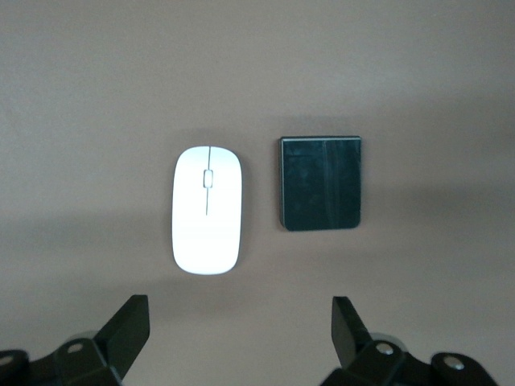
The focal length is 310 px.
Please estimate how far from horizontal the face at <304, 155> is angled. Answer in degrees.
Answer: 0°
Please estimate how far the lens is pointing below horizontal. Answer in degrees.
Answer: 83°
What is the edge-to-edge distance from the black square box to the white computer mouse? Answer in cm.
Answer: 3.5 centimetres
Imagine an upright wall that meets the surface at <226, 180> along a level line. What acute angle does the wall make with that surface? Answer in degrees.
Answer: 83°
